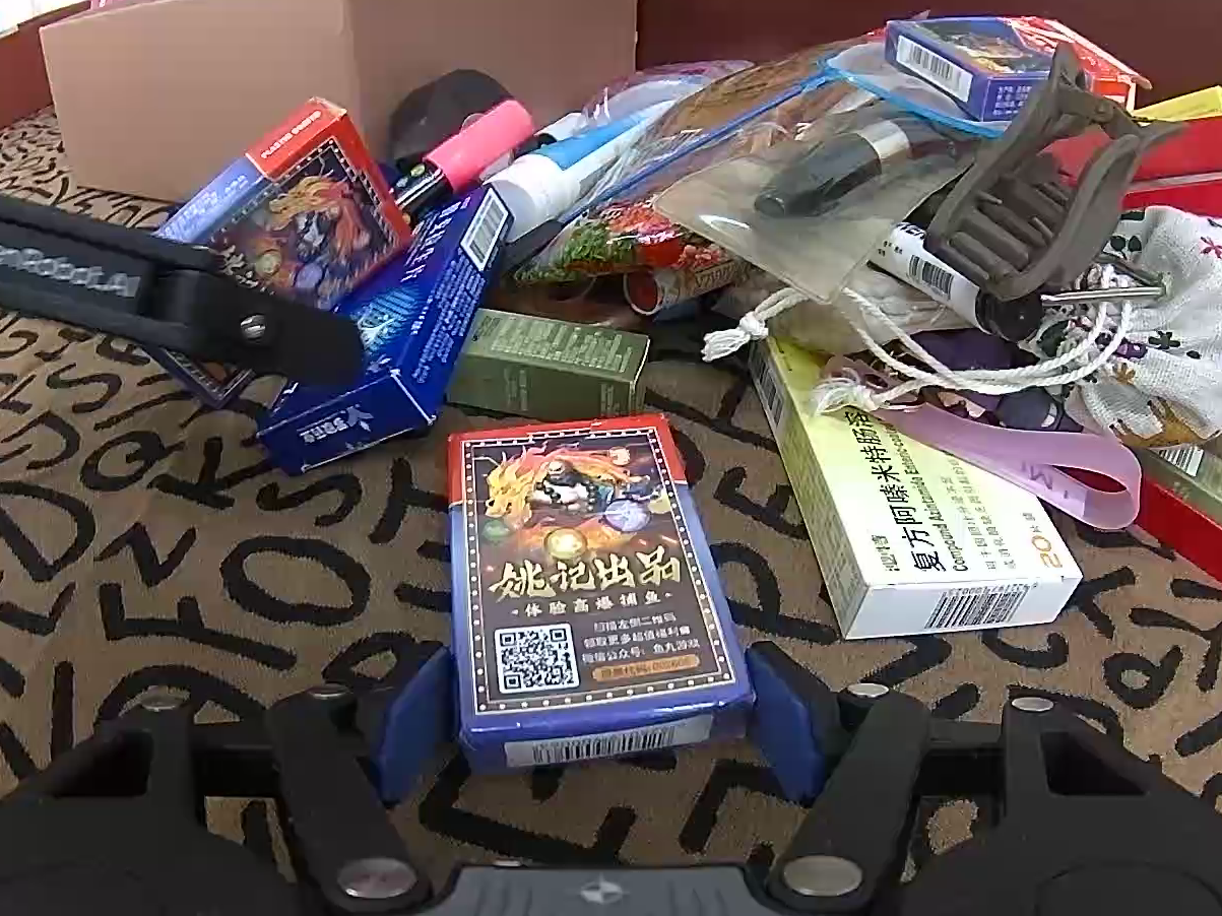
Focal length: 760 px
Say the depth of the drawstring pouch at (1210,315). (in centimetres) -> 15.1
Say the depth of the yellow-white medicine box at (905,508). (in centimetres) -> 18.3
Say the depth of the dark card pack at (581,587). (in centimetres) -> 13.2
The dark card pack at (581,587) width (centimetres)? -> 4.6
